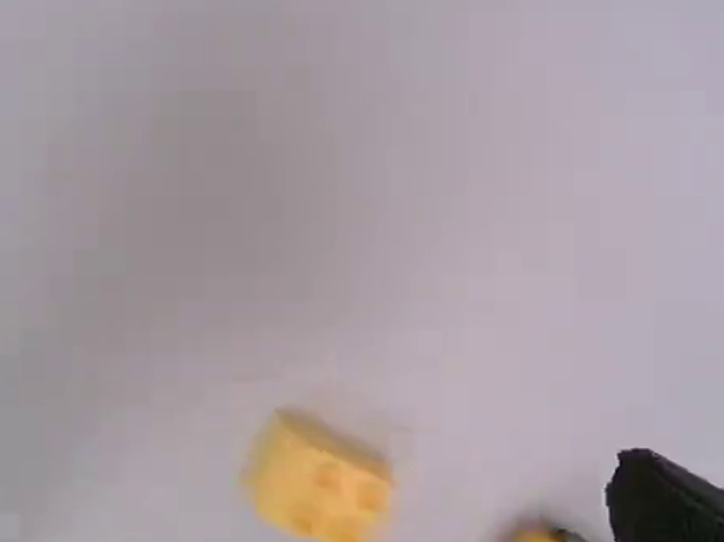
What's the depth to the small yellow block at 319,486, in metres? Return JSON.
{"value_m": 0.225}
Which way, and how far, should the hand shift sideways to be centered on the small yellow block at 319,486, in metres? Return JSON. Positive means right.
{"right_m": 0.007}
